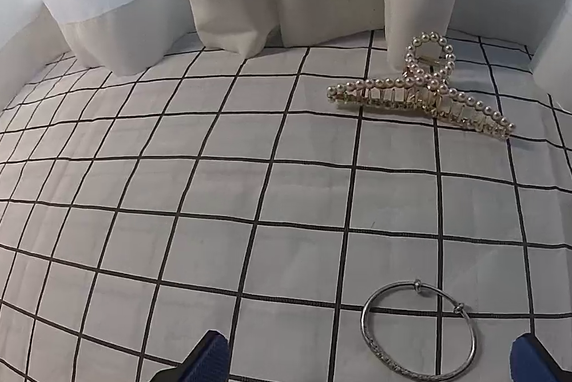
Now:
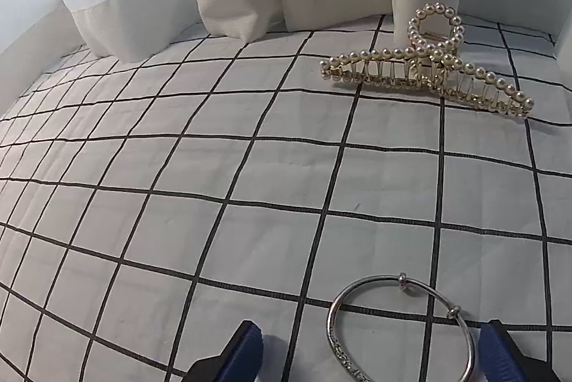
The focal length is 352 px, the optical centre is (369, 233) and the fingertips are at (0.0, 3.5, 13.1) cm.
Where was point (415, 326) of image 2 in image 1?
[428, 319]
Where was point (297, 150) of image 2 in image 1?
[314, 172]
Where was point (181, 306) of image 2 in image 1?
[230, 319]
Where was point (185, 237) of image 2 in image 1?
[222, 257]
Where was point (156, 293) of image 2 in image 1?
[202, 309]
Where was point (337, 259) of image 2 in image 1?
[361, 269]
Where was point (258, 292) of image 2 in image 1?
[300, 302]
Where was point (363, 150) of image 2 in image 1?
[372, 172]
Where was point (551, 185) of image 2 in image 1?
[529, 197]
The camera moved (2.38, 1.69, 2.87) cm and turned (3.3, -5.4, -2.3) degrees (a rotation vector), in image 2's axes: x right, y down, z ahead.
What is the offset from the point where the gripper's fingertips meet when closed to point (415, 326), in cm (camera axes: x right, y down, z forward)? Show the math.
In image 1: (428, 319)
Lens distortion: small
Without the rotation = (428, 319) rotated by (-3.3, 5.4, 2.3) degrees = (460, 346)
Disparity in x = 460 − 415 = 45 px
Pixels from centre = 460 − 369 = 91 px
Depth = (focal length × move right − pixels from centre × move ahead) ÷ disparity = (352 × 2.38 − 91 × 2.87) ÷ 45 = (837.76 − 261.17) ÷ 45 = 576.59 ÷ 45 = 12.8 cm
Right of the camera = (x − centre x) × depth ÷ focal length = (415 − 369) × 12.8 ÷ 352 = 1.7 cm
Down from the camera = (y − centre y) × depth ÷ focal length = (326 − 233) × 12.8 ÷ 352 = 3.4 cm
From the fingertips = (right, down, depth) − fingertips = (1.7, 3.4, 12.8) − (0.0, 3.5, 13.1) = (1.7, -0.1, -0.3) cm
Between the fingers? yes
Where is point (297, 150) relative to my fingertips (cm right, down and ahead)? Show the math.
In image 1: (314, 172)
Lens distortion: small
Without the rotation = (314, 172) rotated by (-3.3, 5.4, 2.3) degrees = (350, 192)
Disparity in x = 350 − 297 = 53 px
Pixels from centre = 350 − 369 = -19 px
Depth = (focal length × move right − pixels from centre × move ahead) ÷ disparity = (352 × 2.38 − (-19) × 2.87) ÷ 53 = (837.76 − (-54.53)) ÷ 53 = 892.29 ÷ 53 = 16.8 cm
Right of the camera ≈ -3.6 cm
Down from the camera ≈ -4.1 cm
From the fingertips = (right, down, depth) − fingertips = (-3.6, -4.1, 16.8) − (0.0, 3.5, 13.1) = (-3.6, -7.6, 3.7) cm
Between the fingers? no
